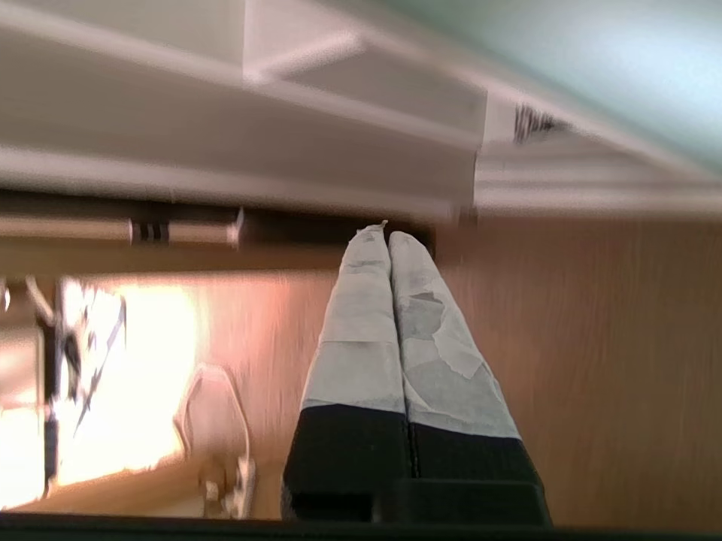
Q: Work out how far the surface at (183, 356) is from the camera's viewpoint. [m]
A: Depth: 1.970 metres.
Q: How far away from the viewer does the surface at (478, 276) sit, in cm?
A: 94.3 centimetres or so.
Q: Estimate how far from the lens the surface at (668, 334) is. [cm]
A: Estimated at 71.4 centimetres.
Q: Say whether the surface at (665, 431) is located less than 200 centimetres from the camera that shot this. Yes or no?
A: Yes
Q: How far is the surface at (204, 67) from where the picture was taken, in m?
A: Around 0.518 metres.
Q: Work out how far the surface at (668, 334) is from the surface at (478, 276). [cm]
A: Straight line: 32.7 centimetres.
